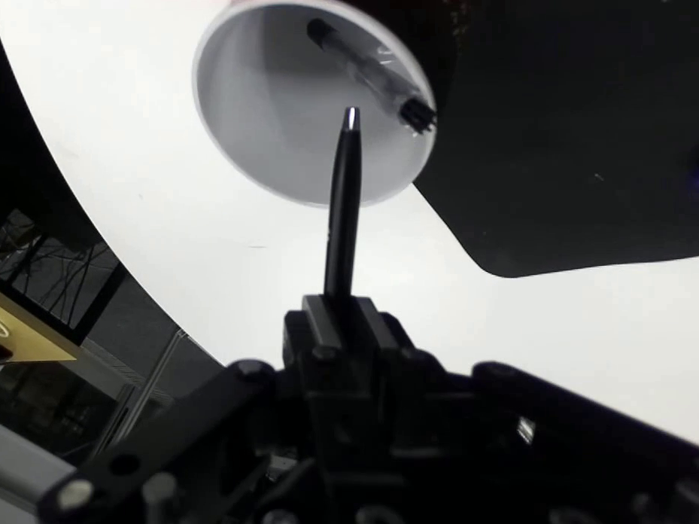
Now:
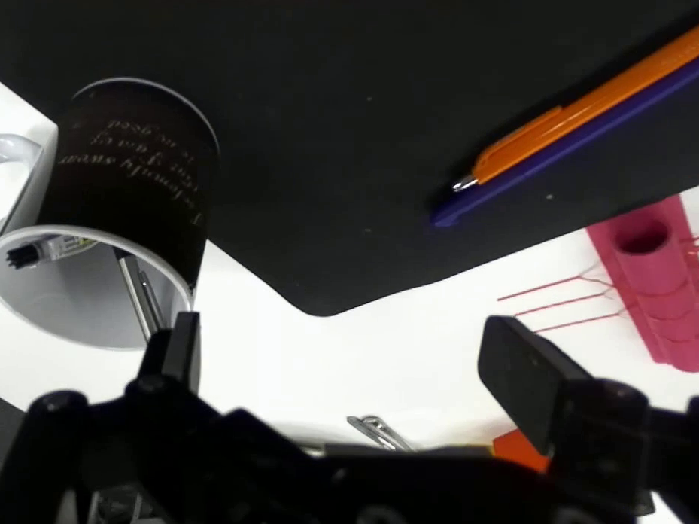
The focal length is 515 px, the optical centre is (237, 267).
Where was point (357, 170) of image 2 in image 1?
[618, 96]
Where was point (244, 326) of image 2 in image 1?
[408, 269]
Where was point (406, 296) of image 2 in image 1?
[621, 271]
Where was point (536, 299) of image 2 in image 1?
out of view
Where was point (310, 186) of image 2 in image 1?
[546, 110]
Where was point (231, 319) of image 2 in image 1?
[395, 258]
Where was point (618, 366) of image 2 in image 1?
out of view
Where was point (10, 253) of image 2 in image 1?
moved
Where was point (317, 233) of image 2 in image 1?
[534, 173]
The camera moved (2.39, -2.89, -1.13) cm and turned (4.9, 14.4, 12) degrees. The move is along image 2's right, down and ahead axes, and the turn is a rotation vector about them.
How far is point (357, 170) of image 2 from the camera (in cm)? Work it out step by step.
In image 1: (618, 96)
Lens distortion: small
Corrected for the turn = (618, 96) rotated by (-4.9, -14.4, -12) degrees = (409, 110)
Parallax in y = 110 − 170 = -60 px
Pixels from centre = 110 − 267 = -157 px
Depth = (focal length × move down − pixels from centre × move ahead) ÷ parallax = (515 × (-2.89) − (-157) × (-1.13)) ÷ (-60) = (-1488.35 − 177.41) ÷ (-60) = -1665.76 ÷ (-60) = 27.8 cm
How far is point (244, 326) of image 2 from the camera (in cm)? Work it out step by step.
In image 1: (408, 269)
Lens distortion: small
Corrected for the turn = (408, 269) rotated by (-4.9, -14.4, -12) degrees = (275, 291)
Parallax in y = 291 − 326 = -35 px
Pixels from centre = 291 − 267 = 24 px
Depth = (focal length × move down − pixels from centre × move ahead) ÷ parallax = (515 × (-2.89) − 24 × (-1.13)) ÷ (-35) = (-1488.35 − (-27.12)) ÷ (-35) = -1461.23 ÷ (-35) = 41.7 cm
